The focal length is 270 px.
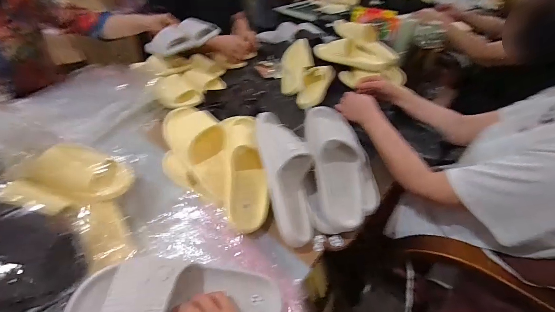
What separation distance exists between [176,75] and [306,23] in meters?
0.777

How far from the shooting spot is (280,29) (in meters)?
1.256

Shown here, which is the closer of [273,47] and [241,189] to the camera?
[241,189]

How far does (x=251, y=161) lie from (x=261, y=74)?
0.649 metres

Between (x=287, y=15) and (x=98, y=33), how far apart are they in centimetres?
99.0

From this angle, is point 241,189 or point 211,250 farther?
point 241,189

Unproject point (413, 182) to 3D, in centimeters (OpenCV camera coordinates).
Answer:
(32.1, 6.3, 64.3)

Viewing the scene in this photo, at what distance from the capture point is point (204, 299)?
35.9cm

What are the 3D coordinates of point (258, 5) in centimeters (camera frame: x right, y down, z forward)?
(-14.8, -115.9, 210.0)

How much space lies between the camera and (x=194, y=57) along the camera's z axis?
1048 mm

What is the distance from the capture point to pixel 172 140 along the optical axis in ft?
1.935

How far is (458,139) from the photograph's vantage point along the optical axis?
0.851 meters

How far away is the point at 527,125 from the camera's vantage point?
59.3 centimetres

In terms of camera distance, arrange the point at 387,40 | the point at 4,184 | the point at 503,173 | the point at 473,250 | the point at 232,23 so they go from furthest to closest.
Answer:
the point at 232,23, the point at 387,40, the point at 473,250, the point at 503,173, the point at 4,184

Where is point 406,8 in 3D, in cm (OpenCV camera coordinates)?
(83.6, -95.8, 177.0)

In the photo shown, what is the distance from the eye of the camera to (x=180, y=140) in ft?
1.964

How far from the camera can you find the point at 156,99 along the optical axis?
0.853m

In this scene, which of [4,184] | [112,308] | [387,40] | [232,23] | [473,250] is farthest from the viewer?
[232,23]

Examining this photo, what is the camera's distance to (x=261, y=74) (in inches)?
42.59

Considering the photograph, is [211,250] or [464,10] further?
[464,10]

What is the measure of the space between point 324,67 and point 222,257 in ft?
2.524

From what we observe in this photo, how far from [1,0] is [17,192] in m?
0.896

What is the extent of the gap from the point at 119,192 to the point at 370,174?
0.528 m
